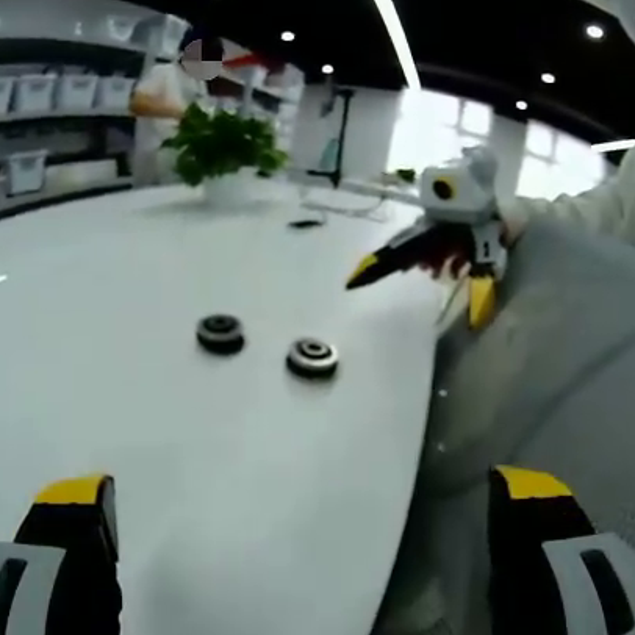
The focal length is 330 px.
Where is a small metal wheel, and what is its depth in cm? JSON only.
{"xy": [219, 330], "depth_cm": 28.2}
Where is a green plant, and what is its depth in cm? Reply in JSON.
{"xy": [219, 143], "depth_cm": 76.3}
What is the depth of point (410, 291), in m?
0.48
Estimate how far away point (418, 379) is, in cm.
28.7
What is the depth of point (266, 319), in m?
0.35
